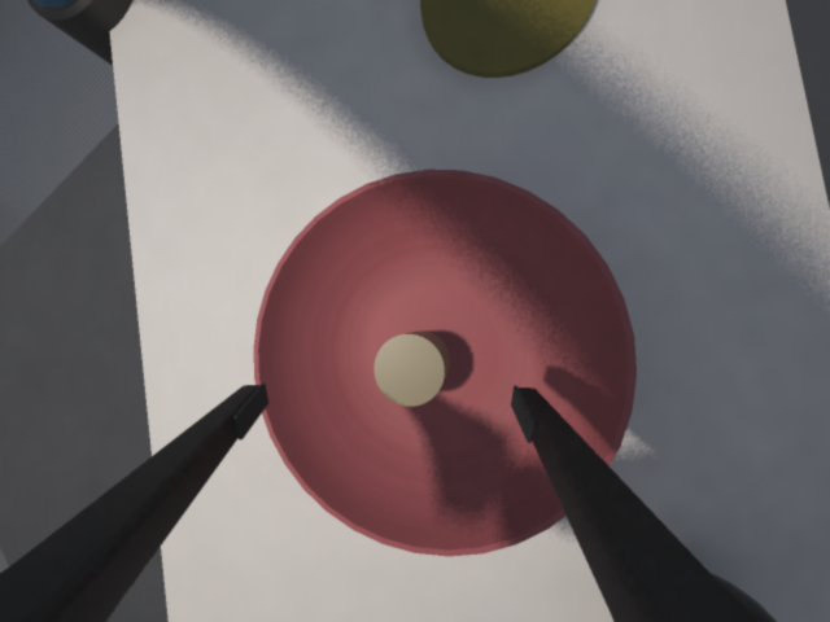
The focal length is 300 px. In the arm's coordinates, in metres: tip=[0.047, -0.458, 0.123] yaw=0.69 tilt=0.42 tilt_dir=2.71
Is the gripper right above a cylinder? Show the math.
Cylinder: pixel (411, 367)
Where the gripper would land: (408, 377)
Gap right in the picture ≈ 0.002 m
Gap up in the picture ≈ 0.005 m
Picture right, in the arm's axes = (cos(yaw), sin(yaw)) = (cos(0.69), sin(0.69)) = (0.771, 0.637)
Picture up, in the arm's axes = (-sin(yaw), cos(yaw)) = (-0.637, 0.771)
Move = gap right × picture right + gap up × picture up = 0.002 × (0.771, 0.637) + 0.005 × (-0.637, 0.771) = (-0.002, 0.005) m
Goal = tip + move = (0.047, -0.458) + (-0.002, 0.005) = (0.045, -0.453) m
Length of the move = √((-0.002)² + 0.005²) = 0.005 m
Lined up (within 0.02 m)? 0.005 < 0.02, so yes
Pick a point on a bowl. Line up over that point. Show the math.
Bowl: pixel (496, 334)
Where the gripper would land: (408, 377)
Gap right in the picture ≈ 0.044 m
Gap up in the picture ≈ 0.020 m
Picture right, in the arm's axes = (cos(yaw), sin(yaw)) = (cos(0.69), sin(0.69)) = (0.771, 0.637)
Picture up, in the arm's axes = (-sin(yaw), cos(yaw)) = (-0.637, 0.771)
Move = gap right × picture right + gap up × picture up = 0.044 × (0.771, 0.637) + 0.020 × (-0.637, 0.771) = (0.021, 0.043) m
Goal = tip + move = (0.047, -0.458) + (0.021, 0.043) = (0.068, -0.415) m
Length of the move = √(0.021² + 0.043²) = 0.048 m
Lined up already (within 0.02 m)? 0.048 ≥ 0.02, so no
